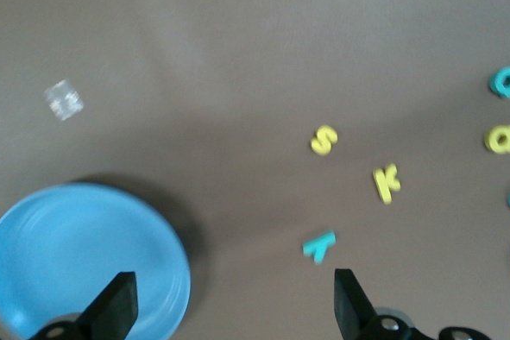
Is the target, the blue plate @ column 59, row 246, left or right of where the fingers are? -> left
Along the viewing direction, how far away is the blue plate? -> 33.5 cm
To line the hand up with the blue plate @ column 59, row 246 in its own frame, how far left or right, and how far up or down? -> 19.1 cm to the left, then 5.0 cm down
